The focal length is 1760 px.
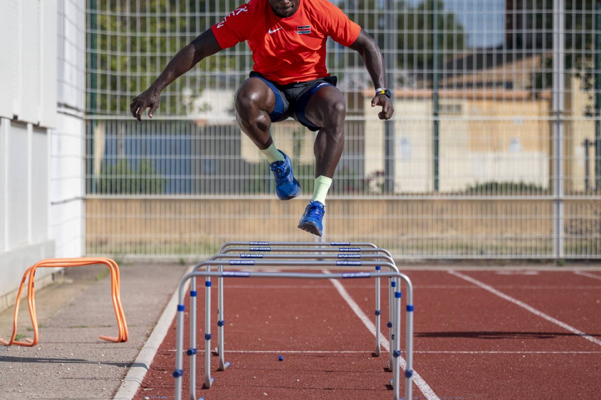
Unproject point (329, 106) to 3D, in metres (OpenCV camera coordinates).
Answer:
(0.19, -0.62, 11.69)

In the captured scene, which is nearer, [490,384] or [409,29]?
[490,384]

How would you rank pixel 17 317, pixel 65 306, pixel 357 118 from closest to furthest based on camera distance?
pixel 17 317 → pixel 65 306 → pixel 357 118

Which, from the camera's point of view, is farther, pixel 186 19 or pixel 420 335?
pixel 186 19

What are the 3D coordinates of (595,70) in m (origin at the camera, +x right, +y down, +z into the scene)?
(4.77, -2.09, 28.48)

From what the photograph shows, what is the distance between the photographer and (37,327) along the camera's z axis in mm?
16233

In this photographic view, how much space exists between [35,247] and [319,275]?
13008mm

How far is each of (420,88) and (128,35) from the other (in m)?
4.81

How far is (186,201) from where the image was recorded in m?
28.1

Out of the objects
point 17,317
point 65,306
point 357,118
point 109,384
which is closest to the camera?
point 109,384

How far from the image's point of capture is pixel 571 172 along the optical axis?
2847 centimetres

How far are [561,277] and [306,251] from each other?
51.9 ft

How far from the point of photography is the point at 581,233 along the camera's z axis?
94.0ft

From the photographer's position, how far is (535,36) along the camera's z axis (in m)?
28.6

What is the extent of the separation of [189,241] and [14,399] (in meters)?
17.4

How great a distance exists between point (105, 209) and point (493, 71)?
21.6ft

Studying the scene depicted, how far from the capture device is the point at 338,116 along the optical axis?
11680 mm

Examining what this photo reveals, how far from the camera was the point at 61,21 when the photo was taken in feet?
81.1

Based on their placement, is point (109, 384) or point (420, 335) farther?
point (420, 335)

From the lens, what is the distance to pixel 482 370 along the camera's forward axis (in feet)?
43.4

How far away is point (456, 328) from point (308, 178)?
1061 cm

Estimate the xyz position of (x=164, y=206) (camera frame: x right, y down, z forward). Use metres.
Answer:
(-2.17, 0.11, 28.04)

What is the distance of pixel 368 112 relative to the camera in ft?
94.2
